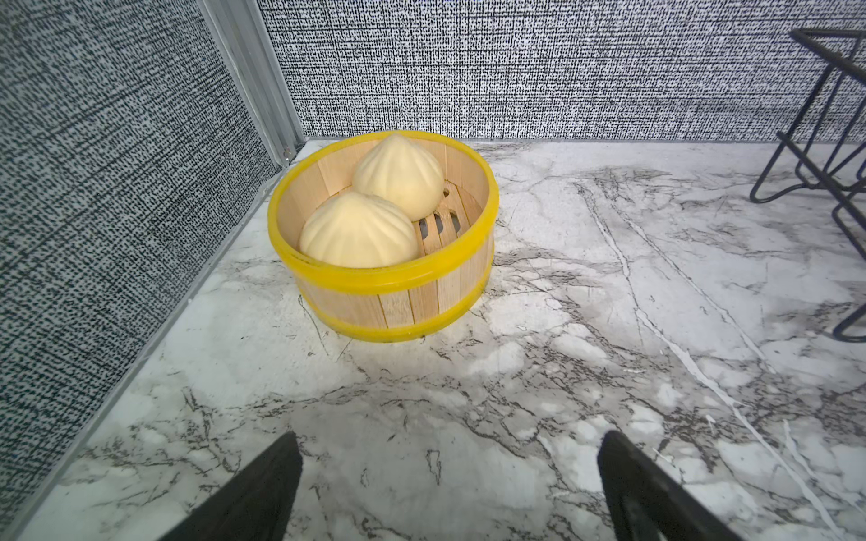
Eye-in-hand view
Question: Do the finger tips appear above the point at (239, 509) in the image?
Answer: yes

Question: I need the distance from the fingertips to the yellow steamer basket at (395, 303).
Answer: approximately 4.0 inches

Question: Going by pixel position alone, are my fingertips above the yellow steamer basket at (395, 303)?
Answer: no

